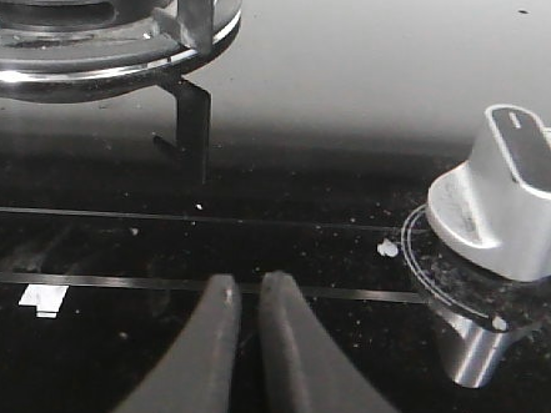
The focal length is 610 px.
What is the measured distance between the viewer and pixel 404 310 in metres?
0.170

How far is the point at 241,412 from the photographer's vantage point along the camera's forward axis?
4.79 inches

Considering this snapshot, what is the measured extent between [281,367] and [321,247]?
0.106 metres

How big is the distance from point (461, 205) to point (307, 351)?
0.367 ft

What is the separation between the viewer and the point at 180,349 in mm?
81

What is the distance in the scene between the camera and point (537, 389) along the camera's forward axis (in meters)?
0.156

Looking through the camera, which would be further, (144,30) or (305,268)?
(144,30)

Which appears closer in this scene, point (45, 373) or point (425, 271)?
point (45, 373)

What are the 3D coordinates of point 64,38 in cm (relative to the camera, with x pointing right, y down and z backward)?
(-9.1, -7.3, -25.8)

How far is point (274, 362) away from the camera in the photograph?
87 millimetres

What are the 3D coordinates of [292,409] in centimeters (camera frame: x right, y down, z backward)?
(0.2, 2.2, -7.2)

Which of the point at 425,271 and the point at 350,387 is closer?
the point at 350,387

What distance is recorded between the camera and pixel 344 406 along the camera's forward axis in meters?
0.068

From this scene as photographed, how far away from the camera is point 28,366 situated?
14.7 cm

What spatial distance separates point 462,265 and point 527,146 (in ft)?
0.129

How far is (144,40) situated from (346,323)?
156 millimetres

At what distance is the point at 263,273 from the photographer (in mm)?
175
